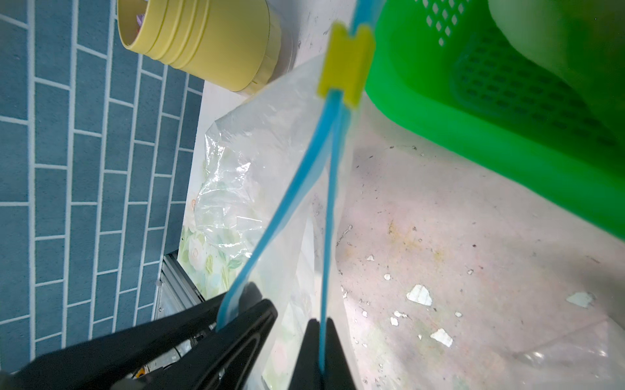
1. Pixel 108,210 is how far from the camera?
44.0 centimeters.
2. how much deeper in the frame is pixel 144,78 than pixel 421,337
21.4 centimeters.
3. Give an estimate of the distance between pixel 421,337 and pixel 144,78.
57.7 centimeters.
